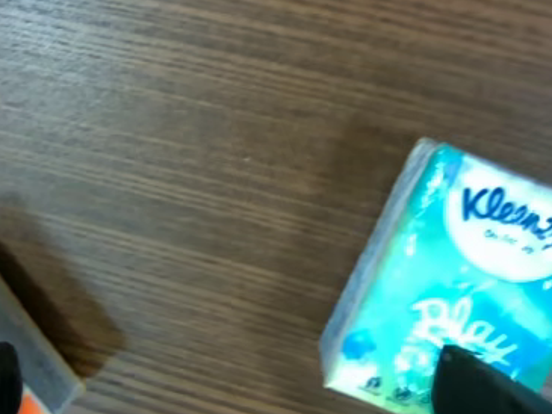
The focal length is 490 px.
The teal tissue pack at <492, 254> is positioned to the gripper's right.
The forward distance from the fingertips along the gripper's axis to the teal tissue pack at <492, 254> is 3.2 cm.
